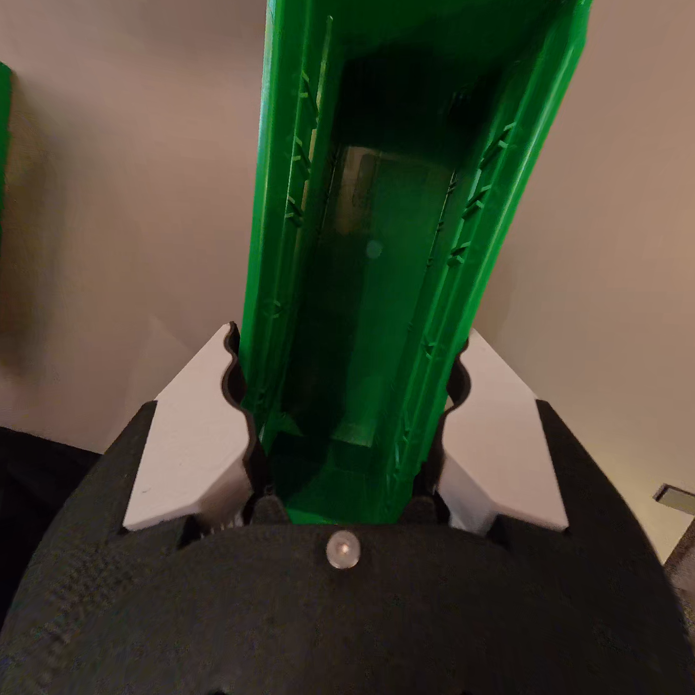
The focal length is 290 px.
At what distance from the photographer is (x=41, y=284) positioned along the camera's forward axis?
0.301m

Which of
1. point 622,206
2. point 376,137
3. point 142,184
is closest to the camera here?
point 376,137

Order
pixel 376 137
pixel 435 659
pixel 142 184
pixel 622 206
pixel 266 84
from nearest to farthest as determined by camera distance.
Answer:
pixel 435 659 → pixel 266 84 → pixel 376 137 → pixel 622 206 → pixel 142 184

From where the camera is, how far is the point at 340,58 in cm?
14.4

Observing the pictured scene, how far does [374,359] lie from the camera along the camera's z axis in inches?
7.81

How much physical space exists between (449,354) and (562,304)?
0.193m

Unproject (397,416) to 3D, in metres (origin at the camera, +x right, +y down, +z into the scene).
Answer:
(0.029, 0.040, 0.169)

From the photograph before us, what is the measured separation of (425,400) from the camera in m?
0.133

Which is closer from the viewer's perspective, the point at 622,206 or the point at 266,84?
the point at 266,84

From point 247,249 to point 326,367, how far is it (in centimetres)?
14.4

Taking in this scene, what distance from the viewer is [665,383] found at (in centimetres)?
24.9

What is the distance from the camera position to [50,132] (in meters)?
0.262

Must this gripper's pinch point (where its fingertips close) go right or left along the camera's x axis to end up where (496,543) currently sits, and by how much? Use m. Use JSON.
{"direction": "right", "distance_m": 0.030}

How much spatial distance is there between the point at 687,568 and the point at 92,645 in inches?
82.19

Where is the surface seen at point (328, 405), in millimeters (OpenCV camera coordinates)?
(-13, 42, 210)

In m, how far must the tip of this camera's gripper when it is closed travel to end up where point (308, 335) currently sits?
0.053

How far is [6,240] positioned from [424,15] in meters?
0.414

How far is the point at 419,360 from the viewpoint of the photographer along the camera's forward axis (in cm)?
15.0

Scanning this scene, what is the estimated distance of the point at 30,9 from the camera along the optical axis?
240mm

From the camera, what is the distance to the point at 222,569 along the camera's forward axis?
0.154 feet

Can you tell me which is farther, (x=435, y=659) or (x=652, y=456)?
(x=652, y=456)

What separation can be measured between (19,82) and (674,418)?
0.643 metres

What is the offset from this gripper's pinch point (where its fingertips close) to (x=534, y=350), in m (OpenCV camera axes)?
(0.164, 0.018, 0.104)

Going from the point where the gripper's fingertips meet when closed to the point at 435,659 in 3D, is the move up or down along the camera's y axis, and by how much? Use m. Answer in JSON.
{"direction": "down", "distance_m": 0.056}

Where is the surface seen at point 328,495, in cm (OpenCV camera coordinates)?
(-1.3, 10.0, 19.7)

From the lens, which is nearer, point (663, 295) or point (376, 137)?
point (376, 137)

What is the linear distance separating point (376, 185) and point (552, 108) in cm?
9.3
